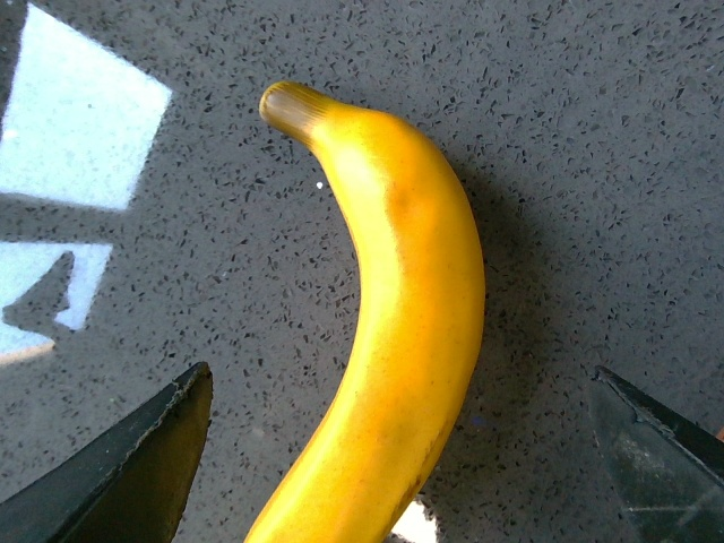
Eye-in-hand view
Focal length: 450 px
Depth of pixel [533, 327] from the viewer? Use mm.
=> 161 mm
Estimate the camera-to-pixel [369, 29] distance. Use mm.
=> 162 mm
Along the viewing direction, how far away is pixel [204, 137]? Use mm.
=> 174 mm
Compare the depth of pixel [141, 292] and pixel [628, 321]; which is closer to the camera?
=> pixel [628, 321]
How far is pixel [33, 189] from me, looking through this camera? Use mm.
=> 184 mm
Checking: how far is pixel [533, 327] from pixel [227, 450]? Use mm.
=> 127 mm
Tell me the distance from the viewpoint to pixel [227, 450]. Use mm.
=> 179 mm
